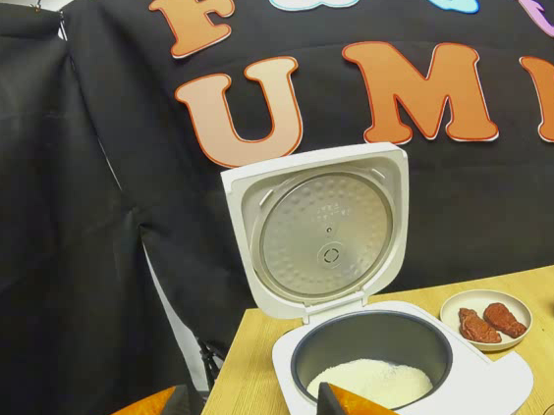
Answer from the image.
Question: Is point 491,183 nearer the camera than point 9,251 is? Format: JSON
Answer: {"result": false}

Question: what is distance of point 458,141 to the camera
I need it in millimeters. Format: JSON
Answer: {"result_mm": 636}

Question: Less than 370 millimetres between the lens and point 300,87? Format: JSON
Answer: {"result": false}

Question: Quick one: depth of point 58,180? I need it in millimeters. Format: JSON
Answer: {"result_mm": 651}

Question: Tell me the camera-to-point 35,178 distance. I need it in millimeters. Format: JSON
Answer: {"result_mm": 575}

